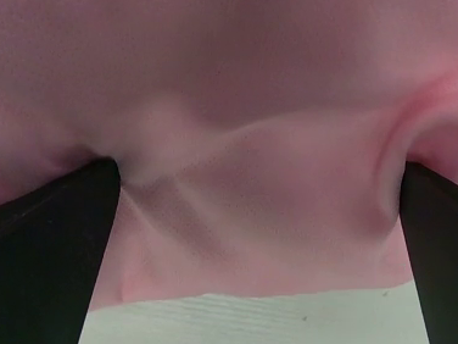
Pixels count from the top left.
Is the pink cloth at (261, 11) within a radius of 3.5 cm around the gripper fingertips? Yes or no? No
